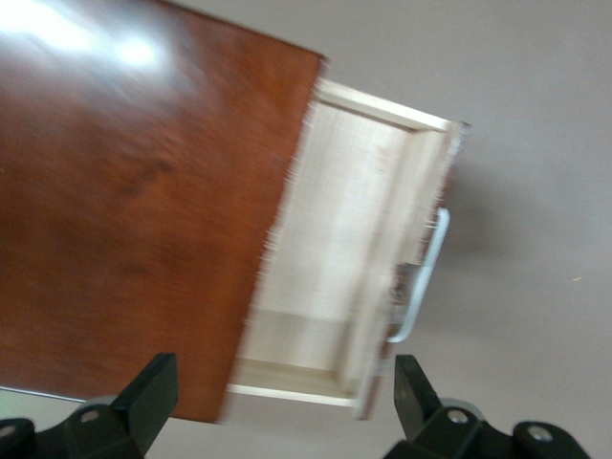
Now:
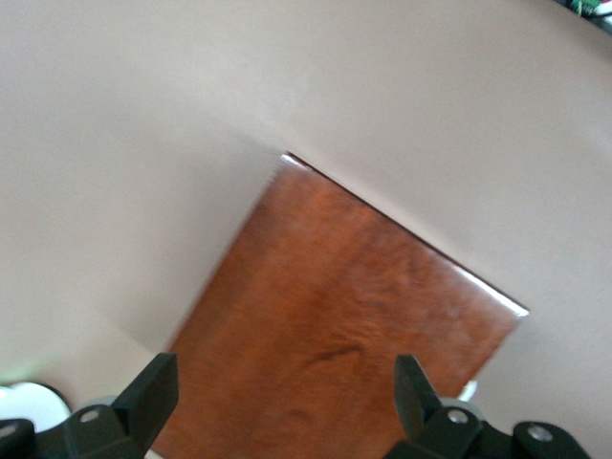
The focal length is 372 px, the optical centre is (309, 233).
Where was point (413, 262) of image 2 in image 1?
[182, 37]
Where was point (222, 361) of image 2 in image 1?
[14, 244]
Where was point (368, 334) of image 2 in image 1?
[167, 144]
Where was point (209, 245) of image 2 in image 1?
hidden
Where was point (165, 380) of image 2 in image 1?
on the gripper
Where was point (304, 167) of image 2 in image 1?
out of view
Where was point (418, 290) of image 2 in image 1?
[201, 70]
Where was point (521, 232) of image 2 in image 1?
[344, 34]
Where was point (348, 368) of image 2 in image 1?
[163, 193]
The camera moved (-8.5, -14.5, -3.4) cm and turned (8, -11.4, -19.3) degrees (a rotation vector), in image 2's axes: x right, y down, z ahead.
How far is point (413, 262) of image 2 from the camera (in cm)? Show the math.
Same point in image 1: (182, 37)
Lens distortion: small
Without the rotation = (182, 37) rotated by (-8, 11.4, 19.3) degrees = (321, 87)
Disparity in y = 87 - 262 = -175 px
Pixels from centre = 87 - 233 = -146 px
Depth = (focal length × move down - pixels from centre × move ahead) / disparity = (372 × (-14.5) - (-146) × (-3.4)) / (-175) = (-5394 - 496.4) / (-175) = -5890.4 / (-175) = 33.7 cm
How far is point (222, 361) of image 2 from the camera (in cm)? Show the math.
Same point in image 1: (14, 244)
Lens distortion: small
Without the rotation = (14, 244) rotated by (-8, 11.4, 19.3) degrees = (122, 216)
Disparity in y = 216 - 361 = -145 px
Pixels from centre = 216 - 233 = -17 px
Depth = (focal length × move down - pixels from centre × move ahead) / disparity = (372 × (-14.5) - (-17) × (-3.4)) / (-145) = (-5394 - 57.8) / (-145) = -5451.8 / (-145) = 37.6 cm
